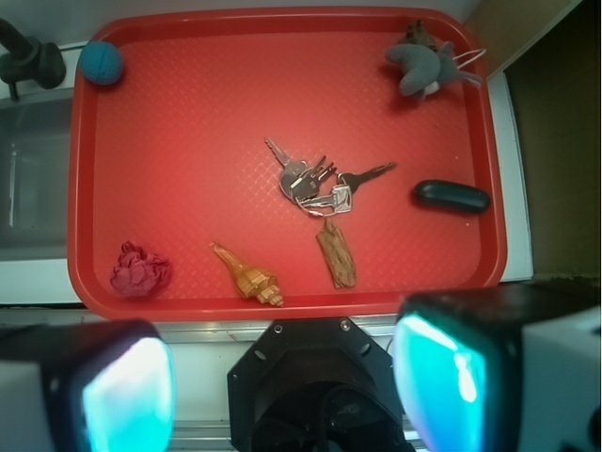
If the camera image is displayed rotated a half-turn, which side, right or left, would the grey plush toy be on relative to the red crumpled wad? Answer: Left
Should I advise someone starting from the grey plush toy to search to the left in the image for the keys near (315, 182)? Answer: Yes
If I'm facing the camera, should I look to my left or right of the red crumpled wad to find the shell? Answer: Left
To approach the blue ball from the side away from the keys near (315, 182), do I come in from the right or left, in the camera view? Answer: Left
